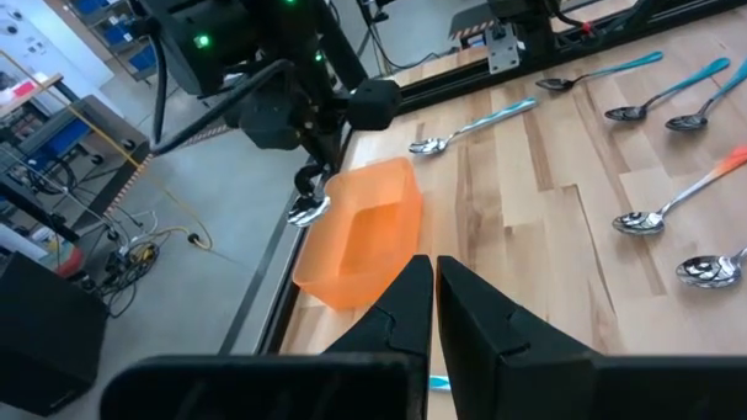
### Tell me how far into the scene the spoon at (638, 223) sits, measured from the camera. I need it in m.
0.372 m

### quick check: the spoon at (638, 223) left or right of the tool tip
Right

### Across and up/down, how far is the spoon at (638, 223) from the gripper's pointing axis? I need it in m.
Right by 0.215 m and down by 0.090 m

